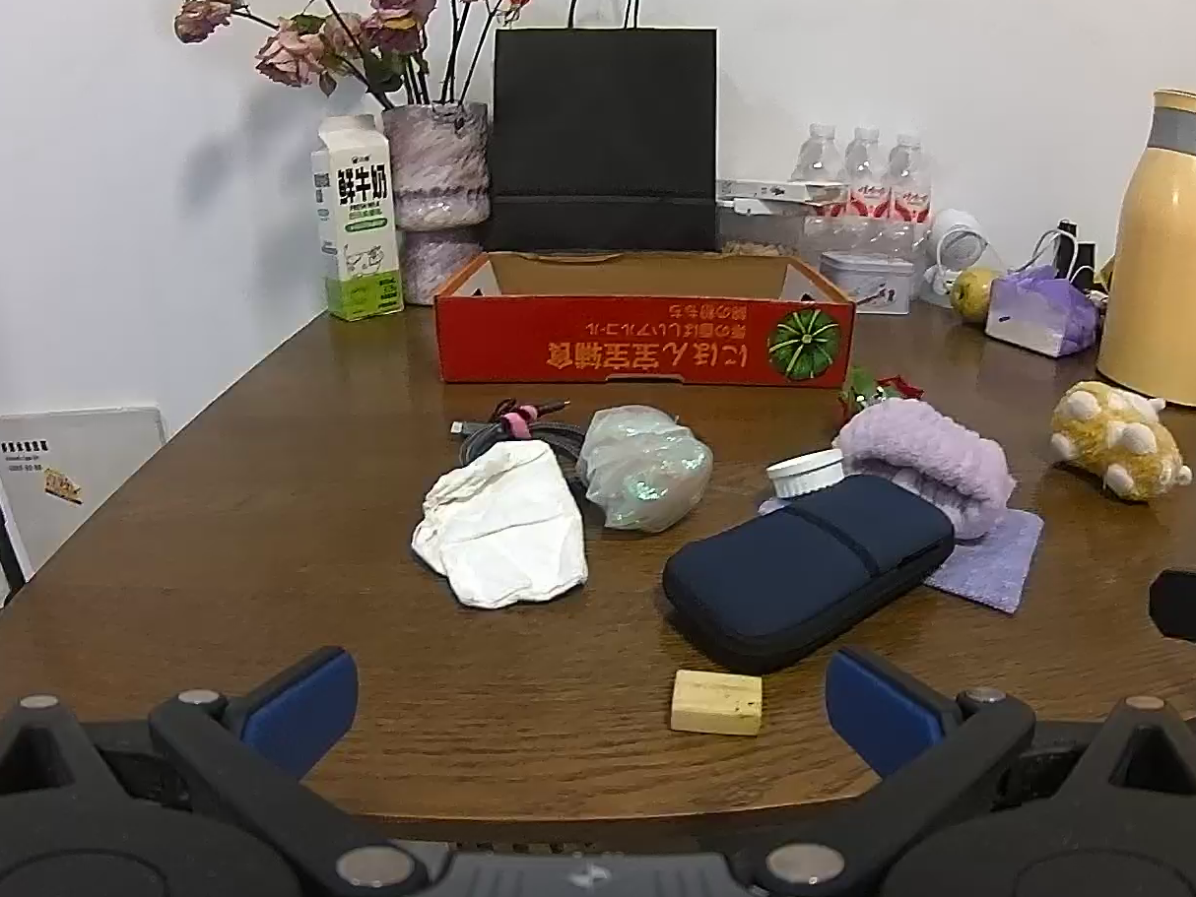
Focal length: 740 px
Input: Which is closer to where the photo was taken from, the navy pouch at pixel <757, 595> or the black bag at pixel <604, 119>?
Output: navy pouch
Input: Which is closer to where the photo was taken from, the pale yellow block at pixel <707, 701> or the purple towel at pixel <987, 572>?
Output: pale yellow block
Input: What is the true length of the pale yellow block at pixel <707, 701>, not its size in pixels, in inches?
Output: 1.2
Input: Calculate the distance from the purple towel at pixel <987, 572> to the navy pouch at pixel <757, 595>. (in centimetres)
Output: 13.2
